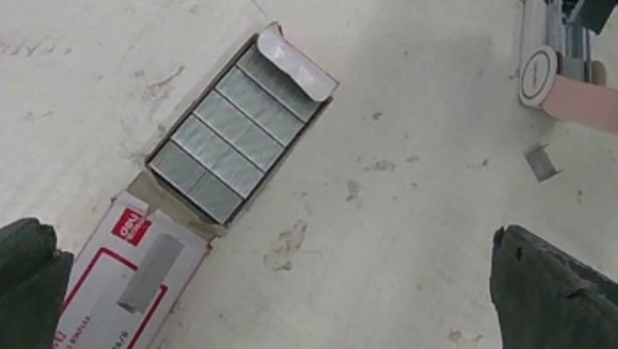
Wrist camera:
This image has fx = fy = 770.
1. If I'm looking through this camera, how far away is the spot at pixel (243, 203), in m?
Approx. 0.281 m.
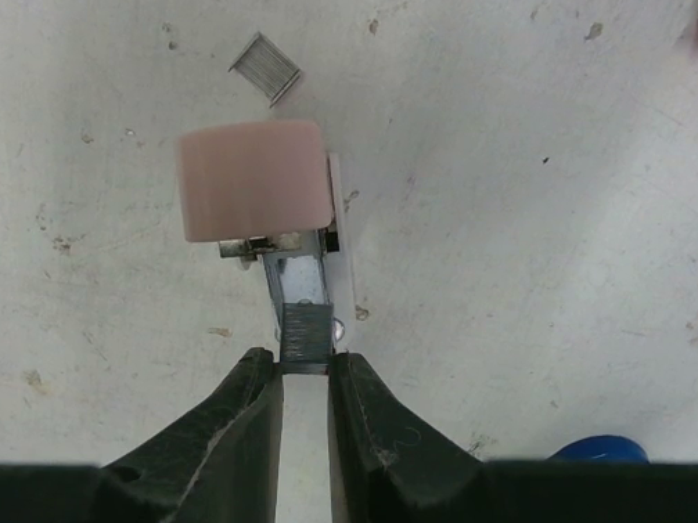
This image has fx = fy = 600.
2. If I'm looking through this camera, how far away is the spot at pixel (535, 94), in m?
Approx. 0.149 m.
